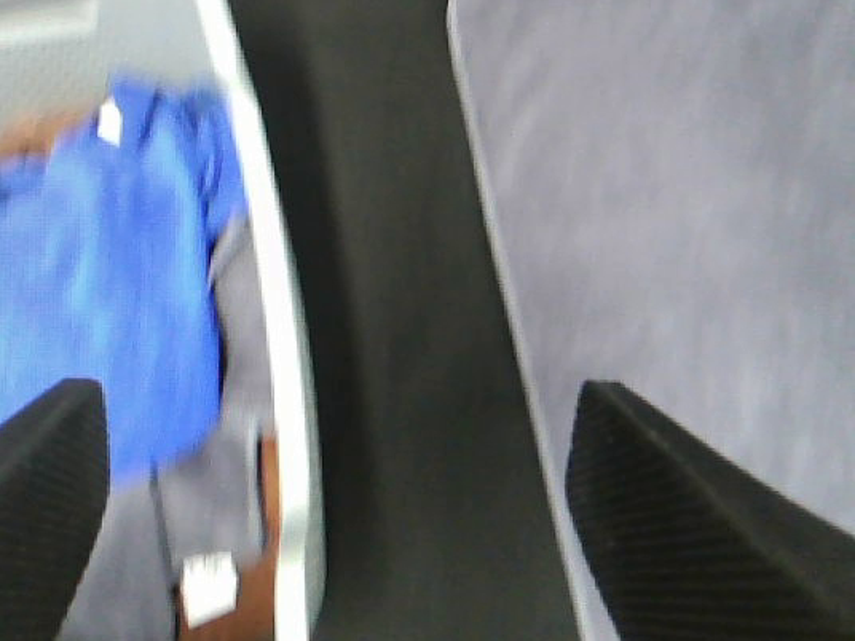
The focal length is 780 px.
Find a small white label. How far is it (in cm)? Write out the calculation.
Pixel: (208, 576)
Edges: (205, 556), (214, 617)
Apparent span = √((214 - 205)² + (617 - 556)²) = 62 px
Real span ≈ 3.0 cm
Depth = focal length × real span / apparent span = 780 × 3.0 / 62 = 37.7 cm
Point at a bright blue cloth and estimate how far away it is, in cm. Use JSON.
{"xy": [10, 279], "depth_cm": 41.0}
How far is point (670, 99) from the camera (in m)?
0.502
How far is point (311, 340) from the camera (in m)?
0.481
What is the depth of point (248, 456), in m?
0.390
